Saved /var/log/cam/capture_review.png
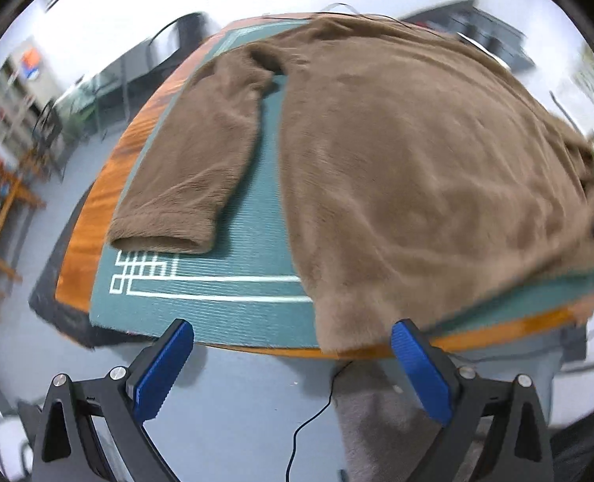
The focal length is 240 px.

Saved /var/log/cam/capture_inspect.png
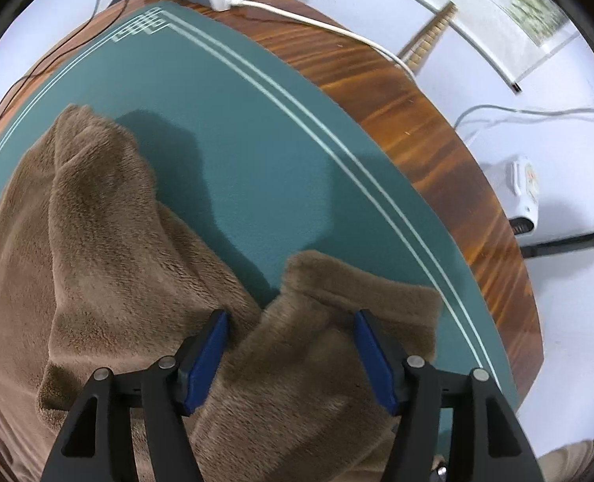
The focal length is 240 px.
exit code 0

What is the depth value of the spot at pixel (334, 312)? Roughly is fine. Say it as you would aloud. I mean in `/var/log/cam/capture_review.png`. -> Fourteen centimetres.
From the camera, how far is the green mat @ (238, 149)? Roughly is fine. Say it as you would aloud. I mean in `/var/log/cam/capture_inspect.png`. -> Sixteen centimetres.
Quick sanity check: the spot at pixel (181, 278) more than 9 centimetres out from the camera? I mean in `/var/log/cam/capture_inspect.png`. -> Yes.
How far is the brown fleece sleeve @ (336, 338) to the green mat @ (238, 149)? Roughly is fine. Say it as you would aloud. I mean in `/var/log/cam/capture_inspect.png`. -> Thirteen centimetres.
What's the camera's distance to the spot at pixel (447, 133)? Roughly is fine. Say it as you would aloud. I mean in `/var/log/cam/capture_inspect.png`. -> Twenty centimetres.
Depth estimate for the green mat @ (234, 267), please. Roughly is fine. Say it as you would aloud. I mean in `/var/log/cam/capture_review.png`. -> Seventeen centimetres.
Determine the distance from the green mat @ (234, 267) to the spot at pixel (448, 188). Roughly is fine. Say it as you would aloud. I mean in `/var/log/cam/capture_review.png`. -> Eighteen centimetres.
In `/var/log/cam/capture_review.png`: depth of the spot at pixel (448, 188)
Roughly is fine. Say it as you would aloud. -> Seventeen centimetres.
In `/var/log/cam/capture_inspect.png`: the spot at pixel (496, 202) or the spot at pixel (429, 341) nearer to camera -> The spot at pixel (429, 341).
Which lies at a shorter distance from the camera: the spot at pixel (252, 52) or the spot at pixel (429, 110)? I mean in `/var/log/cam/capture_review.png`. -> The spot at pixel (429, 110).
